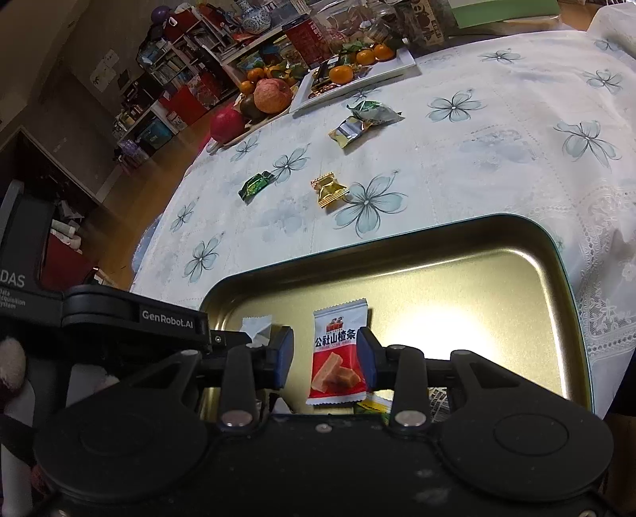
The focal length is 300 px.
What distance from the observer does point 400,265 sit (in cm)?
22.6

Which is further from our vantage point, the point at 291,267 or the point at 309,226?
the point at 309,226

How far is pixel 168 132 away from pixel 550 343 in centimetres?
359.6

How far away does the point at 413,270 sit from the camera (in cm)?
22.1

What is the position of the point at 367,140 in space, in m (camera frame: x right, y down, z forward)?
(0.053, -0.153, 0.355)

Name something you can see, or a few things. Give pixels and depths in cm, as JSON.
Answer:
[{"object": "grey packet", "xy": [257, 327], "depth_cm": 25.0}, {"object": "tray", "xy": [517, 278], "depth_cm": 17.5}, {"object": "red-and-white packet", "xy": [338, 358], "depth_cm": 19.2}]

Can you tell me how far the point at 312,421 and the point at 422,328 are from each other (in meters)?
0.16

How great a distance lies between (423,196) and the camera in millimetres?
264

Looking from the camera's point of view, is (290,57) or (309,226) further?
(290,57)

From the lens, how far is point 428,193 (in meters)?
0.26

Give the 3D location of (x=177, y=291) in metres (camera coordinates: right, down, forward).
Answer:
(-0.213, 0.044, 0.389)

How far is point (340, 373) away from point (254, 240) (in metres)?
0.23

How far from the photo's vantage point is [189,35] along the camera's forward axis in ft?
6.69

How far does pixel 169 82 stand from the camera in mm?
2462

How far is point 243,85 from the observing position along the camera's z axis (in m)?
0.66

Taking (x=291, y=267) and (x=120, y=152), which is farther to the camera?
(x=120, y=152)

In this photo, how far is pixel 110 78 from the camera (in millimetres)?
2456

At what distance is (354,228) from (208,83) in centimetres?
284.2
